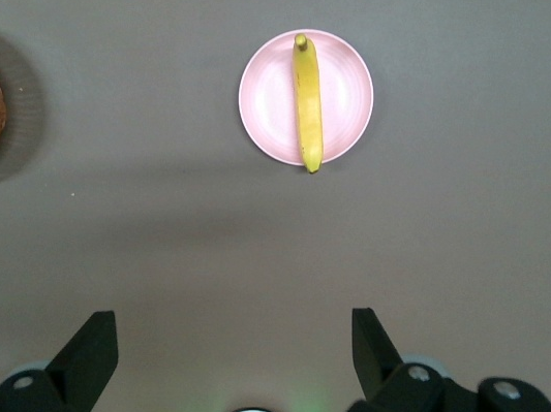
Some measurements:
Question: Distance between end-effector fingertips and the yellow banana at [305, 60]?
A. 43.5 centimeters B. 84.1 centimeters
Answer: A

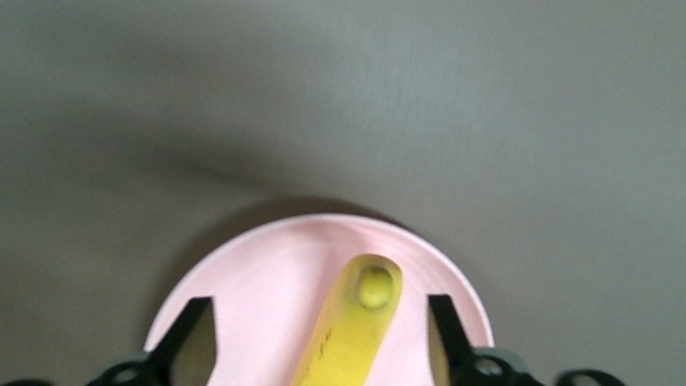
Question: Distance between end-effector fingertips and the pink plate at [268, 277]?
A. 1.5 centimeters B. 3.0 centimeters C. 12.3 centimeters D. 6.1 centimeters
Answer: C

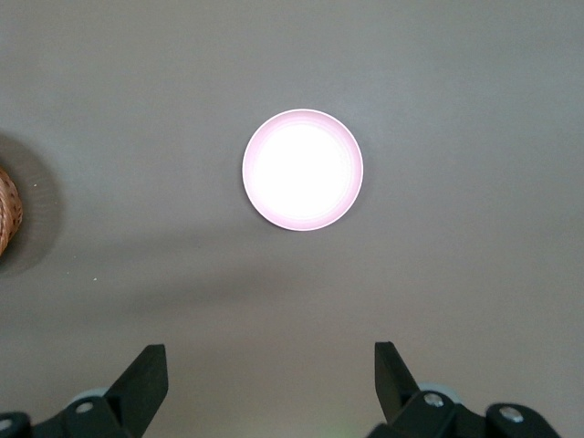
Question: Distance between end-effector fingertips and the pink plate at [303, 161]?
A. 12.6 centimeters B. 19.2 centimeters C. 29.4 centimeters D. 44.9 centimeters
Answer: D

